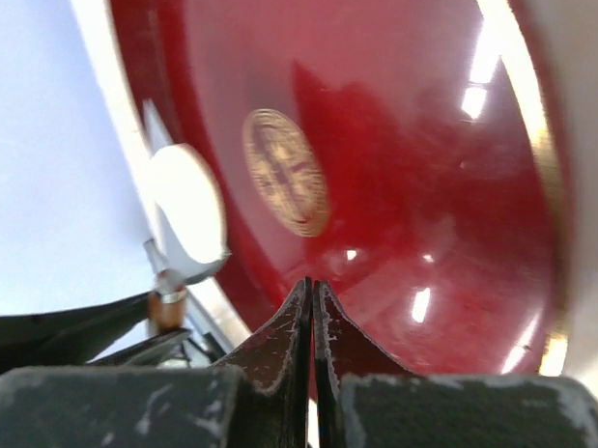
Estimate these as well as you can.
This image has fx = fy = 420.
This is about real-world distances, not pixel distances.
Straight-line distance, the spot at 73,35 to the spot at 331,241?
0.457 meters
Which is farther from the spot the photo was taken from, the spot at 481,127 or the spot at 331,241?
the spot at 331,241
Need depth of the spot at 488,45 from the camera.
0.103 meters
whats closer to the camera the spot at 404,233 or the spot at 360,14
the spot at 360,14
Work out how far the spot at 536,205 is from the camera's viewpoint.
0.111 meters
